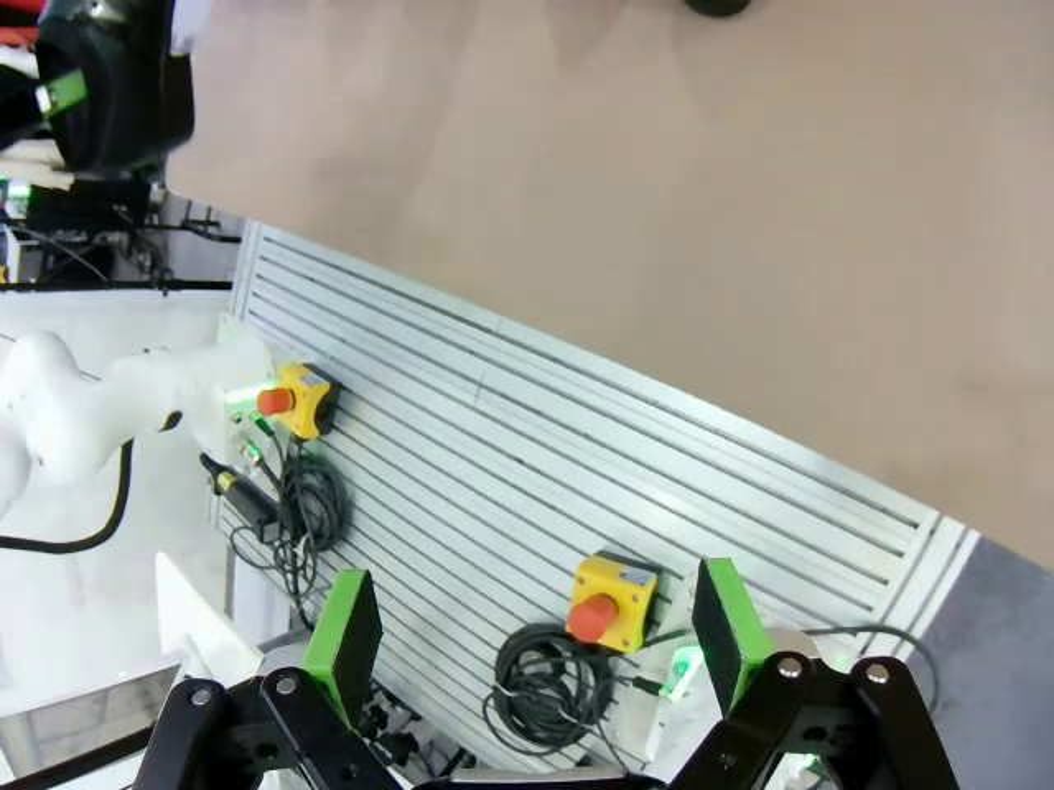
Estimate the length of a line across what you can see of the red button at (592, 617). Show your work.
Real size ≈ 5.0 cm
Opposite edges: (574, 635), (612, 598)
Size in the image = sqrt((612 - 574)^2 + (635 - 598)^2) = 53 px
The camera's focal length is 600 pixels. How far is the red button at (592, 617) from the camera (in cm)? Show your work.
Distance from the camera = focal length * real size / size in the image = 600 * 5.0 / 53 = 56.6 cm
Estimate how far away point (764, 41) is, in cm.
34.1
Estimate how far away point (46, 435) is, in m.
0.545
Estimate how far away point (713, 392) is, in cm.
40.1
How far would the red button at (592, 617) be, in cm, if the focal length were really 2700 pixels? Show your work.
Distance from the camera = focal length * real size / size in the image = 2700 * 5.0 / 53 = 254.7 cm
